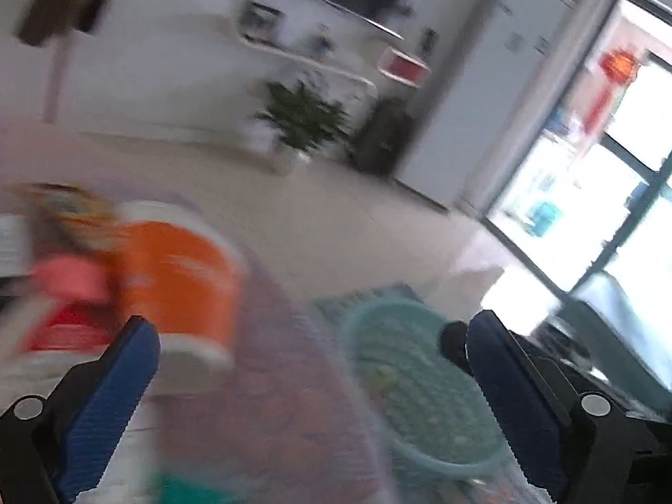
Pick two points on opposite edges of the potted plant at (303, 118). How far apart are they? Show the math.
Physical span: about 36.3 cm
Edge pixels: (275, 129), (343, 105)
Span in the image = sqrt((343 - 275)^2 + (129 - 105)^2) = 72 px
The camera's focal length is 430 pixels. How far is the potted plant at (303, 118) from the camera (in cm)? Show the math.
Depth = focal length * physical span / span in the image = 430 * 36.3 / 72 = 216.8 cm
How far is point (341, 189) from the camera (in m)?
2.372
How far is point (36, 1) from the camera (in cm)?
98.1
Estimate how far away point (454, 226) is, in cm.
272.8
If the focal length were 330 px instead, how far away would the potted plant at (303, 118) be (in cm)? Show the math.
Depth = focal length * physical span / span in the image = 330 * 36.3 / 72 = 166.4 cm
